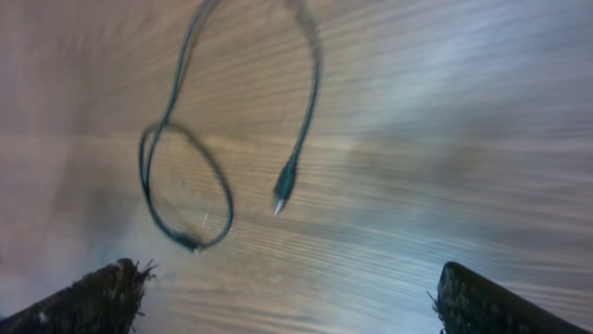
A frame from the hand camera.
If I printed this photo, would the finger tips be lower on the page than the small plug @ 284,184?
Yes.

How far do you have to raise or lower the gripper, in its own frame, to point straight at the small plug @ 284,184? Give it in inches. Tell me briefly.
It's 2.0 inches down in the gripper's frame.

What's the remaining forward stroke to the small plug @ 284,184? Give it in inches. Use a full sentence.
The forward offset of the small plug @ 284,184 from the gripper's fingertips along the gripper's pointing direction is 6.2 inches.

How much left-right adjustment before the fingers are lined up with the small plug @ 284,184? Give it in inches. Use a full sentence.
The arm's lateral step to align the jaws with the small plug @ 284,184 is 0.3 inches left.

